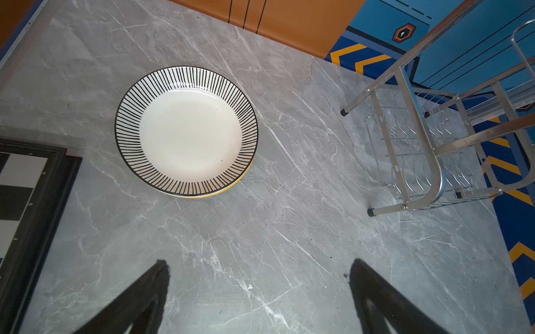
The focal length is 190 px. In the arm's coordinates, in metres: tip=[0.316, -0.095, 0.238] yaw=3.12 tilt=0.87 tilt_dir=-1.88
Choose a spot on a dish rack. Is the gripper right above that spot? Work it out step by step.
Dish rack: at (435, 176)
Going straight down, the gripper lands at: (216, 248)
Gap right in the image: about 0.303 m
Gap up in the image: about 0.096 m
Image right, in the arm's axes = (cos(yaw), sin(yaw)) = (cos(3.12), sin(3.12)) = (-1.000, 0.022)
Image up, in the arm's axes = (-sin(yaw), cos(yaw)) = (-0.022, -1.000)
Move = gap right * image right + gap up * image up = 0.303 * (-1.000, 0.022) + 0.096 * (-0.022, -1.000) = (-0.305, -0.089) m
New position = tip + move = (0.316, -0.095) + (-0.305, -0.089) = (0.011, -0.184) m
Distance to move = sqrt((-0.305)^2 + (-0.089)^2) = 0.318 m
Lined up (within 0.02 m)? 0.318 >= 0.02, so no
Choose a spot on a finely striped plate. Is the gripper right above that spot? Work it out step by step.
Finely striped plate: at (186, 125)
Going straight down, the gripper lands at: (216, 248)
Gap right in the image: about -0.068 m
Gap up in the image: about 0.190 m
Image right, in the arm's axes = (cos(yaw), sin(yaw)) = (cos(3.12), sin(3.12)) = (-1.000, 0.022)
Image up, in the arm's axes = (-sin(yaw), cos(yaw)) = (-0.022, -1.000)
Move = gap right * image right + gap up * image up = -0.068 * (-1.000, 0.022) + 0.190 * (-0.022, -1.000) = (0.064, -0.191) m
New position = tip + move = (0.316, -0.095) + (0.064, -0.191) = (0.380, -0.286) m
Distance to move = sqrt(0.064^2 + (-0.191)^2) = 0.201 m
Lined up (within 0.02 m)? 0.201 >= 0.02, so no
